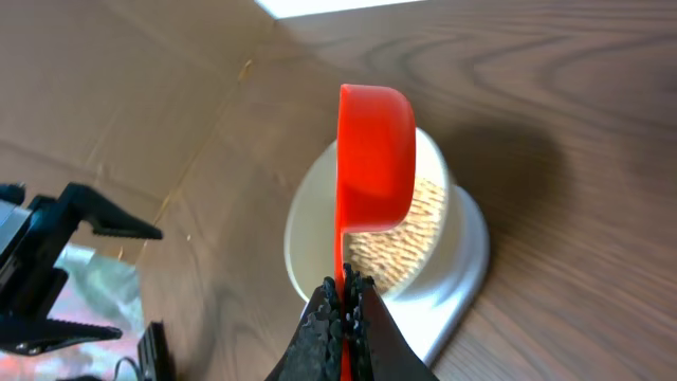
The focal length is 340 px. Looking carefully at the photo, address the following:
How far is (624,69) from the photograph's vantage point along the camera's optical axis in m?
0.278

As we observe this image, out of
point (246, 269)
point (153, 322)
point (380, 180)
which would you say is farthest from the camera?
point (153, 322)

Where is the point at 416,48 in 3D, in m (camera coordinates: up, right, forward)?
(0.195, 0.112, 0.474)

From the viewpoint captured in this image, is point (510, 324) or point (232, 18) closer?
point (510, 324)

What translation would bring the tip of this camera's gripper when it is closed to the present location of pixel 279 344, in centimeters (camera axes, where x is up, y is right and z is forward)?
(-16.2, -7.0, 33.7)

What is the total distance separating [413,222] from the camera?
305mm

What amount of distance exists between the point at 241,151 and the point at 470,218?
57.6 cm

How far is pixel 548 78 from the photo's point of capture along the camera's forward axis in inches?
12.59

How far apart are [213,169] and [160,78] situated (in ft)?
0.913

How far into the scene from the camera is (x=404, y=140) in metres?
0.106

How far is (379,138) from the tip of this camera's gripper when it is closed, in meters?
0.053

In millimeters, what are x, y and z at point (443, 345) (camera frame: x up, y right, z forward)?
(-134, 93, 291)

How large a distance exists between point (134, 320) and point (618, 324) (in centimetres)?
120.0

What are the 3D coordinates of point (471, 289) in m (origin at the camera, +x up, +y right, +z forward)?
(-0.082, 0.110, 0.277)

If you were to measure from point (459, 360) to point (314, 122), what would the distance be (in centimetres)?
42.2

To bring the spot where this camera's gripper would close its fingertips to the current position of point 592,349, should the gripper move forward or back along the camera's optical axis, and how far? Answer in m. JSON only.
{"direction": "forward", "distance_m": 0.129}

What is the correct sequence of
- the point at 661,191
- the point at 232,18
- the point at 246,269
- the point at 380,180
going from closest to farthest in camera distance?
the point at 380,180 → the point at 661,191 → the point at 246,269 → the point at 232,18

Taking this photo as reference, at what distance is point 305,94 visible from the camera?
652 mm

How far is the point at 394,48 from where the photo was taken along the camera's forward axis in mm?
512

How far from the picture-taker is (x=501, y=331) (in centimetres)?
26.5

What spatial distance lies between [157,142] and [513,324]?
3.033ft

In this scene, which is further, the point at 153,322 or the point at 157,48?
the point at 157,48

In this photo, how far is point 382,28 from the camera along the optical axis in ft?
1.825

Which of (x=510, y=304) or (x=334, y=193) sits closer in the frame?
(x=510, y=304)

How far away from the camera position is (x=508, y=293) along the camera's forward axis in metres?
0.272

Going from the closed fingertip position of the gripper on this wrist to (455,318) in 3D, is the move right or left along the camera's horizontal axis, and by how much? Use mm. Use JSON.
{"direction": "right", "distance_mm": 98}

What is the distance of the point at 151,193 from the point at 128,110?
230 millimetres
